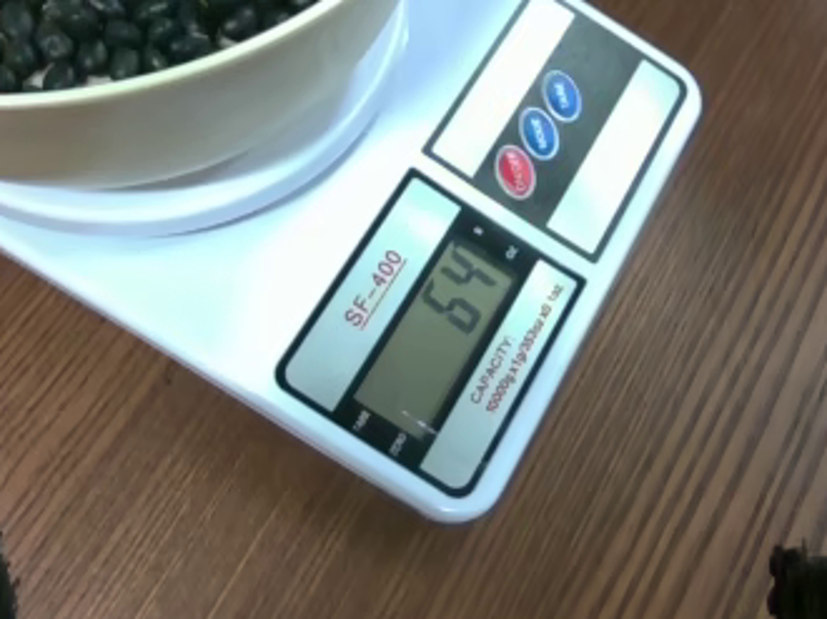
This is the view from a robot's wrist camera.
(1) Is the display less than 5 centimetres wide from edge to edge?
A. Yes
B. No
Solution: A.
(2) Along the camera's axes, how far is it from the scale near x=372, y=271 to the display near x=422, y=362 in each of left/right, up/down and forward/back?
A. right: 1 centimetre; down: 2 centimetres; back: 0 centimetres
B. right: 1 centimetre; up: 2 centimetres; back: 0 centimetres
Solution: A.
